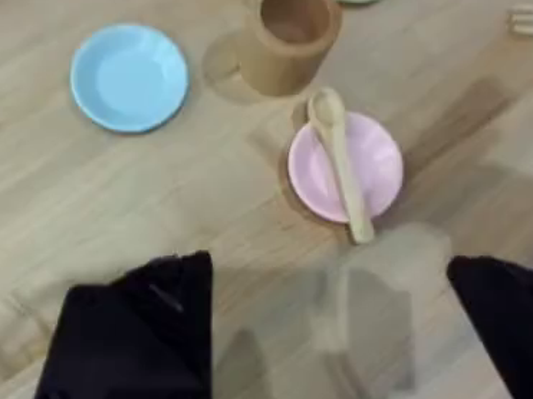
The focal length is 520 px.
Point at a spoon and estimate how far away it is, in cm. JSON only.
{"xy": [342, 162], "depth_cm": 35.1}
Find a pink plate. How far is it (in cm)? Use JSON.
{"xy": [378, 168], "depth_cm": 36.0}
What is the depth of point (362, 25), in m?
0.390
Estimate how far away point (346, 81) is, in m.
0.379
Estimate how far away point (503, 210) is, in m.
0.368
